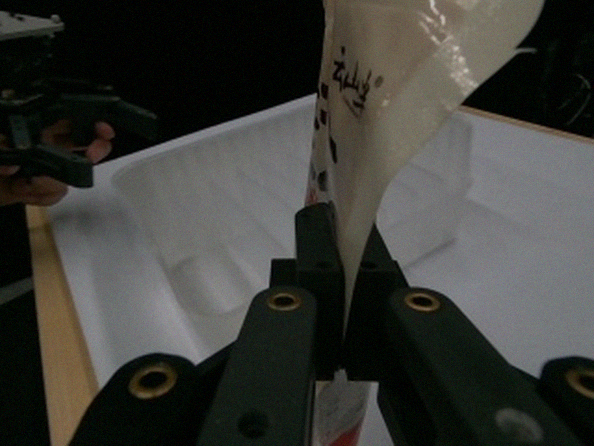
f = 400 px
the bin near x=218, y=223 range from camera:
33.1 cm
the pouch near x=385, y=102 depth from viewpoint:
6.7 cm
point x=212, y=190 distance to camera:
32.1 cm
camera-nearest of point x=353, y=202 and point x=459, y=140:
Point x=353, y=202
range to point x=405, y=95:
6.5 cm
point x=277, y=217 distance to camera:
33.3 cm
